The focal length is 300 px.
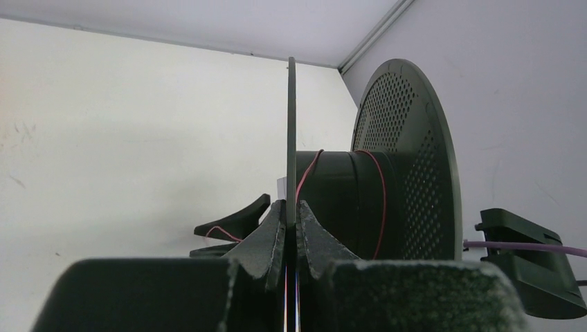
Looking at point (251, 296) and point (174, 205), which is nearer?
point (251, 296)

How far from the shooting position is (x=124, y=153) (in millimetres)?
514

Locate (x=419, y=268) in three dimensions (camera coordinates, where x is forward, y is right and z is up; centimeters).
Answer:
(3.3, 1.3, -1.1)

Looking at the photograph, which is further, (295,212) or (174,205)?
(174,205)

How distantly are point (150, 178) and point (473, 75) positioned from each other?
0.765m

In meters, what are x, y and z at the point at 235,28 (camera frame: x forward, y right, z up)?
(0.736, -0.155, 0.346)

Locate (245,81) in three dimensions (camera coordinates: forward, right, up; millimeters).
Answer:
(757, -132, 220)

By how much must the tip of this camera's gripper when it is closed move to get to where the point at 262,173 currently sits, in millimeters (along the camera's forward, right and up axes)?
(503, -76, 10)

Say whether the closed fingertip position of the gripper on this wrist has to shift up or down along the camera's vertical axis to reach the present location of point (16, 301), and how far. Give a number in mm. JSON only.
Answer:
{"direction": "down", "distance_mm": 144}

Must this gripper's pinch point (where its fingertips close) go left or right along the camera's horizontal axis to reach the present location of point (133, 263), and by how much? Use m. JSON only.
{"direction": "left", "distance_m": 0.017}

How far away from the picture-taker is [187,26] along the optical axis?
2.242 feet

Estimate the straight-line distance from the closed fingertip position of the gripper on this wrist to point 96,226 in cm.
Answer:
42.5

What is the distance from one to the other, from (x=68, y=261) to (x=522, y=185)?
0.873 metres

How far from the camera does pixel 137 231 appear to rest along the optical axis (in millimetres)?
470

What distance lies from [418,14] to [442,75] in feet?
0.640

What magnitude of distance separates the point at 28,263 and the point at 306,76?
2.497 feet

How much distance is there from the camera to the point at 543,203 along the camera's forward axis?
64.5cm

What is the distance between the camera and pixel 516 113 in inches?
26.43

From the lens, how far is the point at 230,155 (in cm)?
63.0

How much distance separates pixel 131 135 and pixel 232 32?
373 mm

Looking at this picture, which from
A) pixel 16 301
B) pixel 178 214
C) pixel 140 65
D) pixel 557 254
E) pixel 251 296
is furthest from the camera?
pixel 140 65

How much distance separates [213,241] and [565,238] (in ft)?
2.342

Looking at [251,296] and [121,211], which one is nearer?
[251,296]

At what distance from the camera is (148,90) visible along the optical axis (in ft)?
1.958

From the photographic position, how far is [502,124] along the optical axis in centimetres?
69.3

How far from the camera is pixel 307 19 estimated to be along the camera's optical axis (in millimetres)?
796

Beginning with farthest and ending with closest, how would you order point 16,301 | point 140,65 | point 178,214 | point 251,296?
point 140,65
point 178,214
point 16,301
point 251,296
